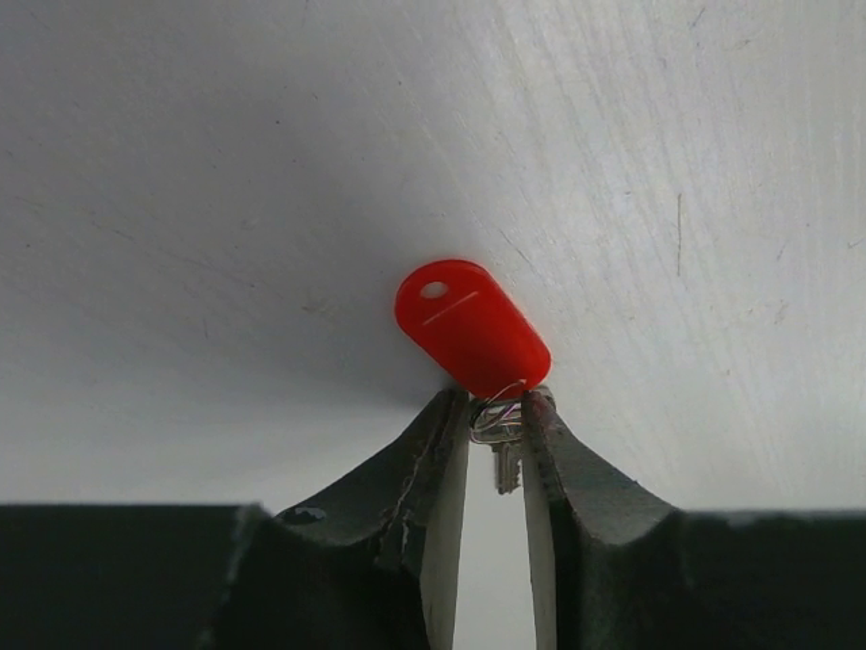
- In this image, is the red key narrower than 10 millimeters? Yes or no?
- No
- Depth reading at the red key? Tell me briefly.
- Close to 123 millimeters.
